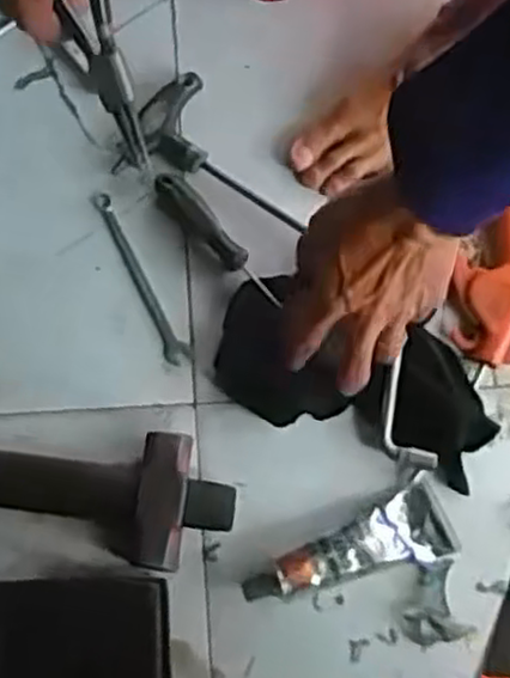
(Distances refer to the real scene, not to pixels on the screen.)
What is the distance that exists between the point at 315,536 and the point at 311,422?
7.7cm

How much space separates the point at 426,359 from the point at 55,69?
0.38 meters

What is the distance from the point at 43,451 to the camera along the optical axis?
2.008ft

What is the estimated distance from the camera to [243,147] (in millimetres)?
672

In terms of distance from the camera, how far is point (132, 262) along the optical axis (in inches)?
25.09

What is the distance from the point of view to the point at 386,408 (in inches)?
23.72

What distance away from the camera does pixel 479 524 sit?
601 mm

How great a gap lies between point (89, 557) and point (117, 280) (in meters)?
0.20

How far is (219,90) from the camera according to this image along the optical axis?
68.6 cm

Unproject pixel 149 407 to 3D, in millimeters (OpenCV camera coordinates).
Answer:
(-77, 49, 608)

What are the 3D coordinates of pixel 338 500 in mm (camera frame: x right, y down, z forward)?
(55, 109, 595)

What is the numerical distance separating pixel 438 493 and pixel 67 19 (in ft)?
1.29

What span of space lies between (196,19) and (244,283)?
0.819 feet

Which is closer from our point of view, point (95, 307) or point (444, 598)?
point (444, 598)

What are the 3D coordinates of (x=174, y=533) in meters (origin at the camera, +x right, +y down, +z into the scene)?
(-0.054, 0.127, 0.560)

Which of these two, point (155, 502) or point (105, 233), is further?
point (105, 233)

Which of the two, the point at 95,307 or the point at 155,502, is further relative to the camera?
the point at 95,307

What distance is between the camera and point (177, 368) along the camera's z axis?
61.8cm

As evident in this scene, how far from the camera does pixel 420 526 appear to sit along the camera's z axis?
0.59 m

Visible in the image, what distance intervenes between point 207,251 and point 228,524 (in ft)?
0.66

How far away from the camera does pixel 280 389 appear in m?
0.59
